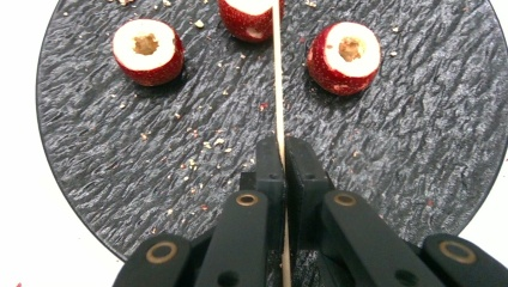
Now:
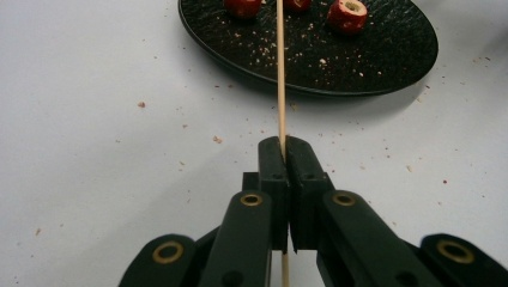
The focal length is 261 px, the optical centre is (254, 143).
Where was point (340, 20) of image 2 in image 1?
[328, 81]
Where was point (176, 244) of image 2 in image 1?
on the gripper
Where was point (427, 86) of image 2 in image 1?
hidden
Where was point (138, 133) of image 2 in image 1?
out of view
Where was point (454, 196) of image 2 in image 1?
out of view
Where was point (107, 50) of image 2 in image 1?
out of view
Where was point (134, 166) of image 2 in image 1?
out of view
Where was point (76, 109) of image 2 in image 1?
out of view
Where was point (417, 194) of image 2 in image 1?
out of view
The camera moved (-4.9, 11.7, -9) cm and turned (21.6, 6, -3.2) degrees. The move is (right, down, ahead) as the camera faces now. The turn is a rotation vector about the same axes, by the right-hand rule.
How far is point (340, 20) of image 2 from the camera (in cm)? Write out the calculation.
In image 1: (328, 81)
Lens distortion: small
Without the rotation = (328, 81) rotated by (-21.6, -6, 3.2) degrees = (299, 184)
Parallax in y = 184 - 20 = 164 px
Pixels from centre = 184 - 143 = 41 px
Depth = (focal length · move down - pixels from centre · move ahead) / parallax = (261 · 11.7 - 41 · (-9)) / 164 = (3053.7 - (-369)) / 164 = 3422.7 / 164 = 20.9 cm
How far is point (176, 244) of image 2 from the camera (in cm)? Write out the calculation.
In image 1: it moves with the camera, so can't triangulate
Depth by eye ≈ 6.0 cm
